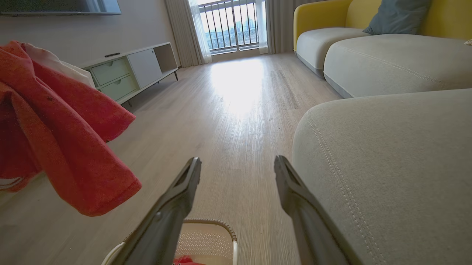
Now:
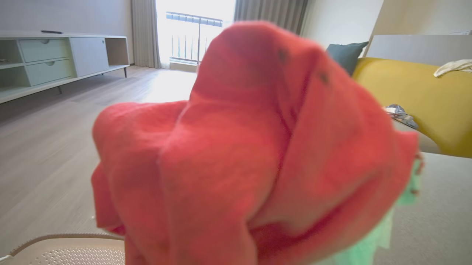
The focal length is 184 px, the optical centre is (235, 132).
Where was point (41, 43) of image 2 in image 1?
[107, 66]
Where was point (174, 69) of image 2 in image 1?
[216, 61]
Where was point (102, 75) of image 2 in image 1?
[158, 83]
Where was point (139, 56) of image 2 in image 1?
[184, 57]
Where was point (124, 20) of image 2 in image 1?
[164, 28]
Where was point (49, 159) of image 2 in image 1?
[136, 161]
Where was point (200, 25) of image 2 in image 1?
[232, 8]
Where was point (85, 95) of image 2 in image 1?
[150, 103]
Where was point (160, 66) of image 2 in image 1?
[203, 62]
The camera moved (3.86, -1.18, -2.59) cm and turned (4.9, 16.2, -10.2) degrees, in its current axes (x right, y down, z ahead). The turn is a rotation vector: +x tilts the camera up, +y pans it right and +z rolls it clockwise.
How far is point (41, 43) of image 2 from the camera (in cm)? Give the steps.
Match in image 1: (107, 66)
Lens distortion: too large to triangulate
Depth by eye ≈ 115.5 cm
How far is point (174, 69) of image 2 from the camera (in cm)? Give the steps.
Match in image 1: (216, 61)
Lens distortion: small
With the camera's turn undone = (216, 61) rotated by (-4.9, -16.2, 10.2) degrees = (174, 68)
Parallax in y = 68 - 69 = -1 px, too small to triangulate
Depth by eye ≈ 343.7 cm
